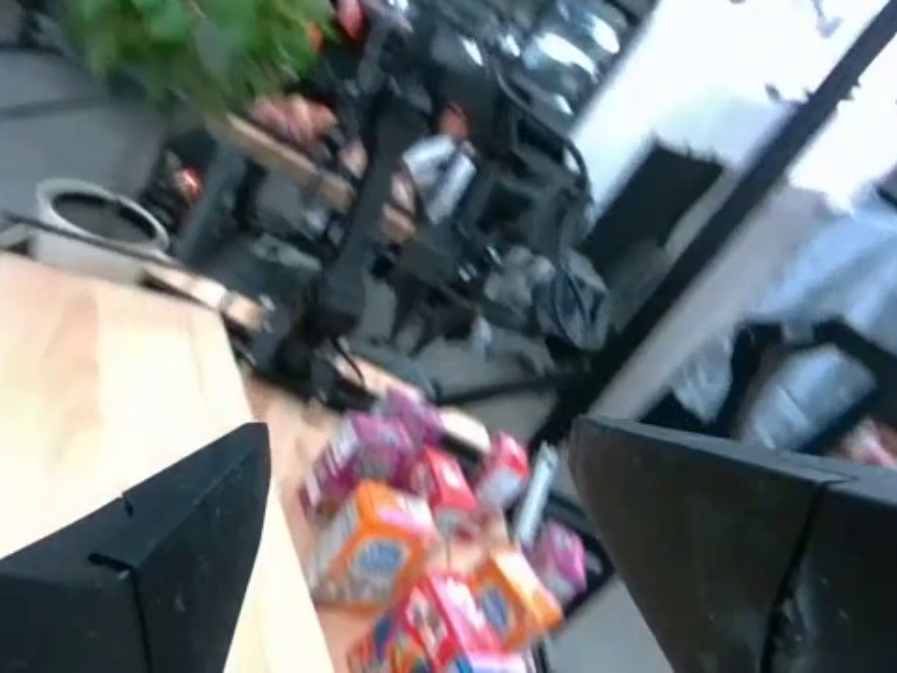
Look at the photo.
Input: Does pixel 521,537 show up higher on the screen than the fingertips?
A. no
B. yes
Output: A.
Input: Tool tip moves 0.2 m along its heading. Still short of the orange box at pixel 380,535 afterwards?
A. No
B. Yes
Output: B.
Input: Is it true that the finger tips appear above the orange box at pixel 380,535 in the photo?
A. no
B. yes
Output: B.
